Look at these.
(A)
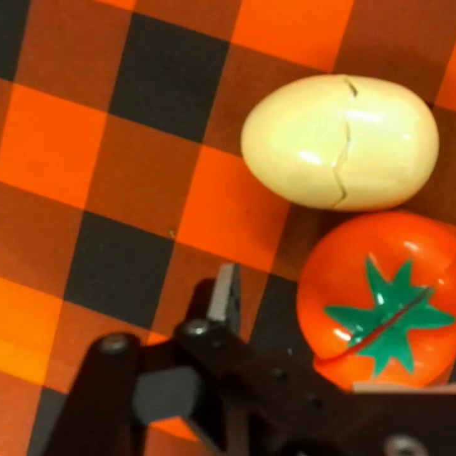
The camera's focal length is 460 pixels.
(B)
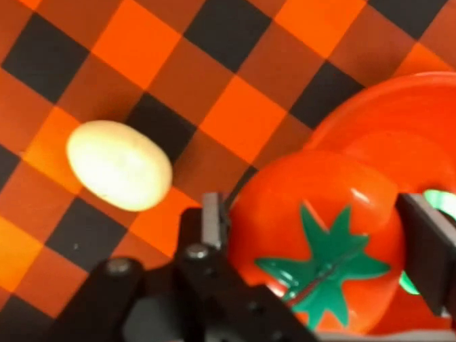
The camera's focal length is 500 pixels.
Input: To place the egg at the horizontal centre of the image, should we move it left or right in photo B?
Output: Right.
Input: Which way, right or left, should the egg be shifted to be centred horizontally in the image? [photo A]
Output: Left.
